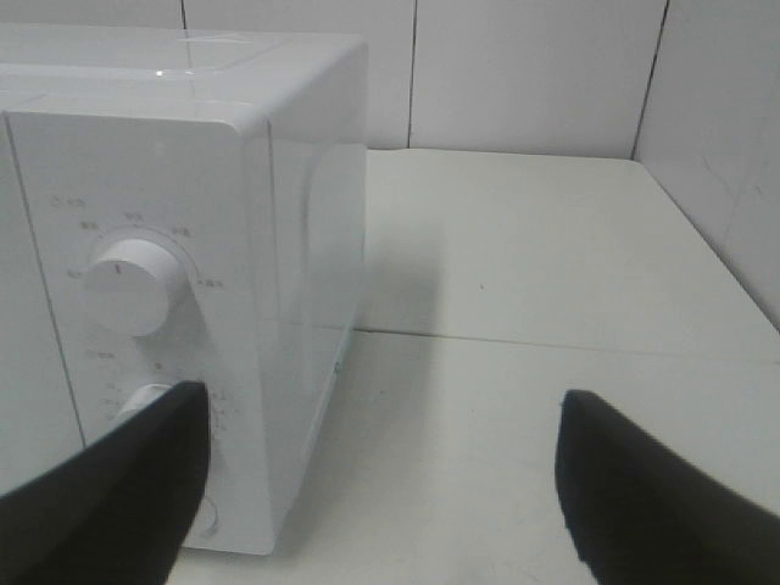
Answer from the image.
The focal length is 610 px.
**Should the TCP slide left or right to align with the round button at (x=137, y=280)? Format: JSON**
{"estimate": "left"}

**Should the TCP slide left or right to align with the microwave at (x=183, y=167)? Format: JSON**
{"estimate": "left"}

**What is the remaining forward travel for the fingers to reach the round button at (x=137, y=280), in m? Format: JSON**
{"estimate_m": 0.125}

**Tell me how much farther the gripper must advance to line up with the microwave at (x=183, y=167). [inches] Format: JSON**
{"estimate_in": 5.3}

